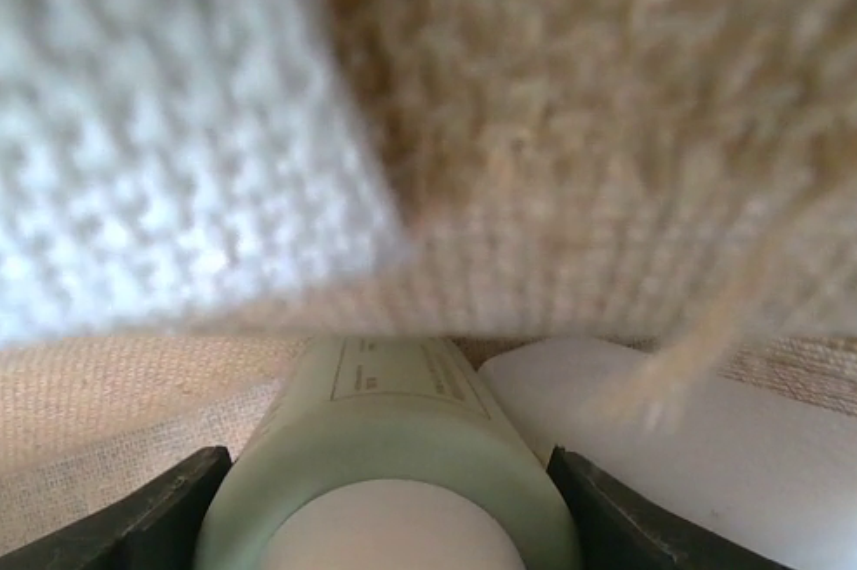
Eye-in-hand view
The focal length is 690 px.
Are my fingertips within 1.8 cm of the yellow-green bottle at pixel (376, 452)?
No.
